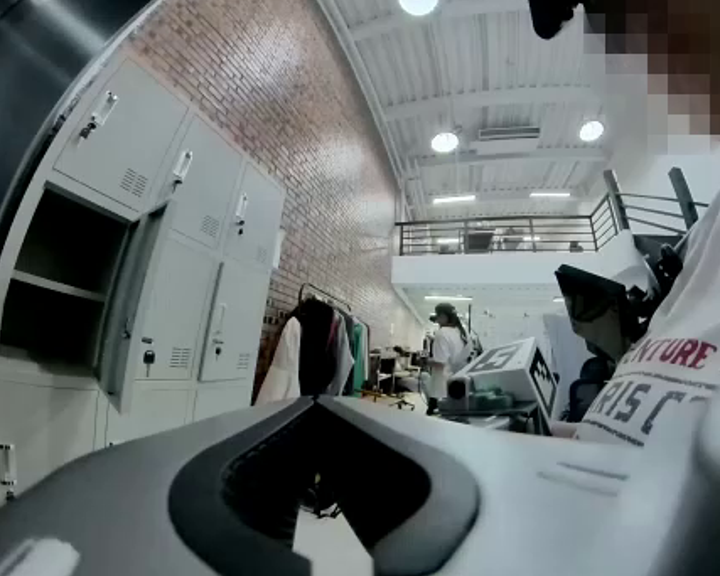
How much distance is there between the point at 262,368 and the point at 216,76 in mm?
1886

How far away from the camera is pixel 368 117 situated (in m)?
4.11

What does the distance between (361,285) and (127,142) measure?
10.671 feet

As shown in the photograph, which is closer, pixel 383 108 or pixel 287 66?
pixel 287 66

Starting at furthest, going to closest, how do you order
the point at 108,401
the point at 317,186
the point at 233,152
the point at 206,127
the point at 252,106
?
the point at 317,186
the point at 252,106
the point at 233,152
the point at 206,127
the point at 108,401

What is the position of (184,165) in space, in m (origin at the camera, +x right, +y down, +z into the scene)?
(-0.540, -0.394, 0.631)

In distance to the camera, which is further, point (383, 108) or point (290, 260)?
point (383, 108)

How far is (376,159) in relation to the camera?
4.43 metres

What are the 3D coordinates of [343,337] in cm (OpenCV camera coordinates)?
(-11.0, 34.1, 172.7)

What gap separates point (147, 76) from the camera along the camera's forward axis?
0.45 meters

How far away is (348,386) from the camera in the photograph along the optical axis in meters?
1.90

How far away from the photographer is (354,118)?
3.41 meters

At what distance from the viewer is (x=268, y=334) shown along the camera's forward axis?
169.4 centimetres

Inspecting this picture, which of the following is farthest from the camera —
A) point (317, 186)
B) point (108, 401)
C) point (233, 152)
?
point (317, 186)

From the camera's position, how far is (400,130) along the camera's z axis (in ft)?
15.85

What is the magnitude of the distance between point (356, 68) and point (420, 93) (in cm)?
136.3

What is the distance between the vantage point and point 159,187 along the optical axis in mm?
556

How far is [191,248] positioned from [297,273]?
1.37 metres

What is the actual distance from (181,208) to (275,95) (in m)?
1.69

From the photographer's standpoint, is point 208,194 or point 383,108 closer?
point 208,194

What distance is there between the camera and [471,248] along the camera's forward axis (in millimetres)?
5218

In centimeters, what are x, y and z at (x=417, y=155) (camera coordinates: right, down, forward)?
(134.7, -290.4, 532.4)

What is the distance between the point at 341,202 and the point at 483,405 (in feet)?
9.71
